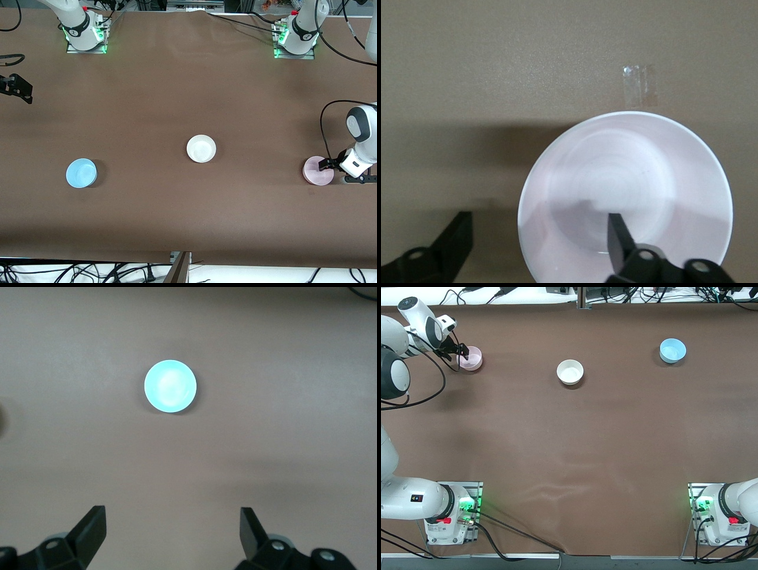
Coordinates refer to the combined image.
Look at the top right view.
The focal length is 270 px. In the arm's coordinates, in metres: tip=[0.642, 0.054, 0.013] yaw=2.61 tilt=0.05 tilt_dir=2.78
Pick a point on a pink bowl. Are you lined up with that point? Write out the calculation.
Pink bowl: at (631, 180)
Where the gripper would land: (540, 221)
Offset right in the image ≈ 0.062 m
Offset up in the image ≈ 0.019 m
Image right, in the arm's axes = (cos(yaw), sin(yaw)) = (cos(2.61), sin(2.61)) = (-0.862, 0.507)
Image up, in the arm's axes = (-sin(yaw), cos(yaw)) = (-0.507, -0.862)
Move = offset right × image right + offset up × image up = 0.062 × (-0.862, 0.507) + 0.019 × (-0.507, -0.862) = (-0.063, 0.015) m
New position = tip + move = (0.642, 0.054) + (-0.063, 0.015) = (0.579, 0.069) m
Length of the move = √((-0.063)² + 0.015²) = 0.065 m
Lined up (within 0.02 m)? 0.065 ≥ 0.02, so no
